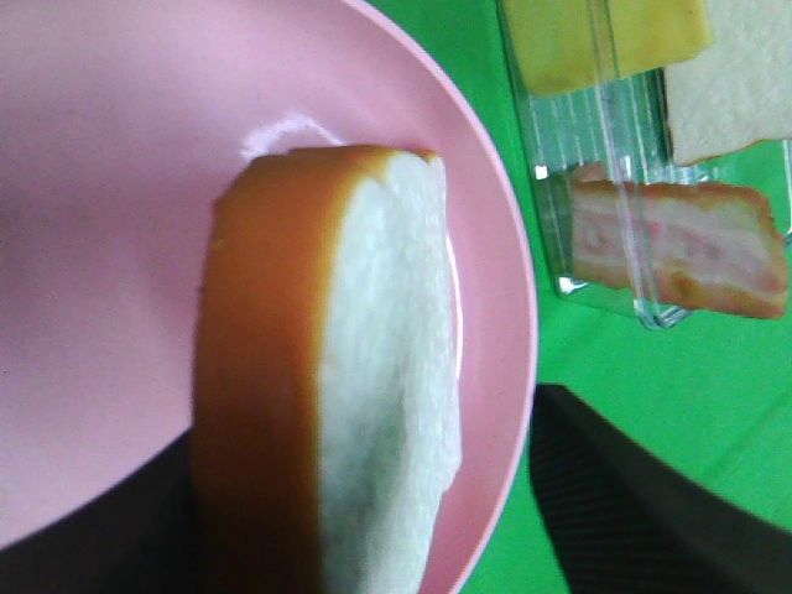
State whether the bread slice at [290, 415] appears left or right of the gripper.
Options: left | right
left
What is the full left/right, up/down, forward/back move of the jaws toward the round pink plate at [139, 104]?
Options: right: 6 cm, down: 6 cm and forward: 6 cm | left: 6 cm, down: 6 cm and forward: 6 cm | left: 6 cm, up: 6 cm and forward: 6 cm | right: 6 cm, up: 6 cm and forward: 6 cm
left: 6 cm, up: 6 cm and forward: 6 cm
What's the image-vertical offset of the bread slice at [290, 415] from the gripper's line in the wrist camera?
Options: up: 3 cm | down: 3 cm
up: 3 cm
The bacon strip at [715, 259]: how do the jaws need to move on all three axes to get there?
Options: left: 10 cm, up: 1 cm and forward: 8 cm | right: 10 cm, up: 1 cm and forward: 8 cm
right: 10 cm, up: 1 cm and forward: 8 cm
